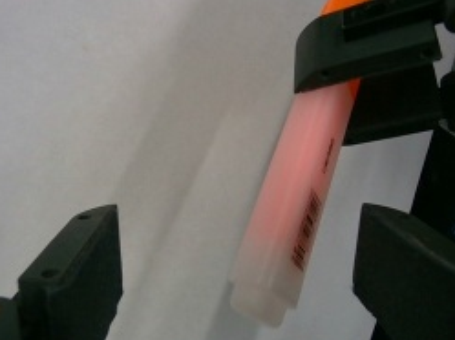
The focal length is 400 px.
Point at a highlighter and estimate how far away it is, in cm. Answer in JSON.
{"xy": [280, 234], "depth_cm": 10.8}
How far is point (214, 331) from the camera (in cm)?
17.5
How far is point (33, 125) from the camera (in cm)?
17.0
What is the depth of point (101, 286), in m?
0.09
